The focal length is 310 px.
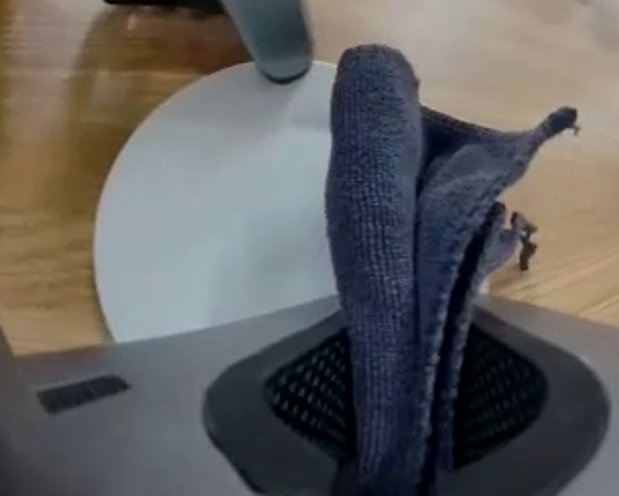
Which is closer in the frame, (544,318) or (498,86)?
(544,318)

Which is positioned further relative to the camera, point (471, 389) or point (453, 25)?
point (453, 25)

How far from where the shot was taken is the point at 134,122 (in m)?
0.12

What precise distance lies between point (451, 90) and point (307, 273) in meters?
0.12

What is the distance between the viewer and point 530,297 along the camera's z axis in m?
0.13

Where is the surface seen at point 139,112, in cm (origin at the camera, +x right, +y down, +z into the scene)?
(-7.4, -5.0, 12.0)

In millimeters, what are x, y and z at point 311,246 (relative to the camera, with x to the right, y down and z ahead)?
(1, 0, 124)

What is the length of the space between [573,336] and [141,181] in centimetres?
14.2

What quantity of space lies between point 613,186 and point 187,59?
0.27 m

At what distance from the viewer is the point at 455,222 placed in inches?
3.01

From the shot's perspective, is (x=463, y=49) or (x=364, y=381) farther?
(x=463, y=49)

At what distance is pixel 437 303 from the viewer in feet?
0.26

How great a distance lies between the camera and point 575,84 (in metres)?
0.15

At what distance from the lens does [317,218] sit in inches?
4.92

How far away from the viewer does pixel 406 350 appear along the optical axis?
3.25 inches

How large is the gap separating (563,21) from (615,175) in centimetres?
15.8

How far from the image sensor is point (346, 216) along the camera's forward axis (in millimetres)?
81
